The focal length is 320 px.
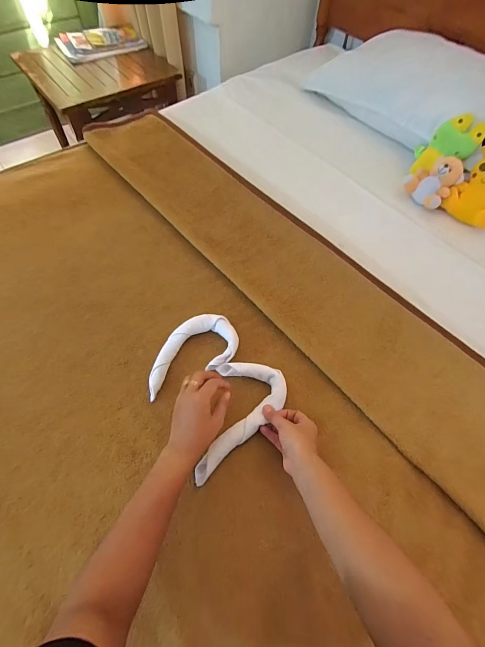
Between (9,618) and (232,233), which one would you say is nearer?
(9,618)

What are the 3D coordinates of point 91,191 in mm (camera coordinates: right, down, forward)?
(-405, -354, 850)

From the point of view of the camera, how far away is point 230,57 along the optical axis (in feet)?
4.214

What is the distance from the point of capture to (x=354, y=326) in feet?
2.152

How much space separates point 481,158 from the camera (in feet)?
2.644

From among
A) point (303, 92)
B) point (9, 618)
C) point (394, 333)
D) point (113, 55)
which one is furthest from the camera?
point (113, 55)

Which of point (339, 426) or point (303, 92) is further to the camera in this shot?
point (303, 92)

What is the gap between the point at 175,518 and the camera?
46.9 cm

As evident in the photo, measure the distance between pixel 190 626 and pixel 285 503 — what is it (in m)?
0.197

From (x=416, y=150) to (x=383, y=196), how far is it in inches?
7.18

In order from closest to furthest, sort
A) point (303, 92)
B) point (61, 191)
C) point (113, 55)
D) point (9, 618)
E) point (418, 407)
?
point (9, 618)
point (418, 407)
point (61, 191)
point (303, 92)
point (113, 55)

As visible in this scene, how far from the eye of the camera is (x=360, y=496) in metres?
0.506

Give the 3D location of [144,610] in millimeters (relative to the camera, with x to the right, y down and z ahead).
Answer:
(-130, 380, 420)

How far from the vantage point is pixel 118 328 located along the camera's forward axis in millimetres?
637

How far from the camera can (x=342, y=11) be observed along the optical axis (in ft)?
4.280

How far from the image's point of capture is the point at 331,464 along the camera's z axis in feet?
1.743

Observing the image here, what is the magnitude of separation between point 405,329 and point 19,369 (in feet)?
2.450

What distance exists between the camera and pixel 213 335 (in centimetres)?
64.1

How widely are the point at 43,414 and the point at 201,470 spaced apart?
0.950 ft

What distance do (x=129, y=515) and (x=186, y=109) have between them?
3.950 feet

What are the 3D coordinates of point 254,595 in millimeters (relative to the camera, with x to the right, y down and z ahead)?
(17, 379, 442)

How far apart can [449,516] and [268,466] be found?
0.285 metres

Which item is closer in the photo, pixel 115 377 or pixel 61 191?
pixel 115 377
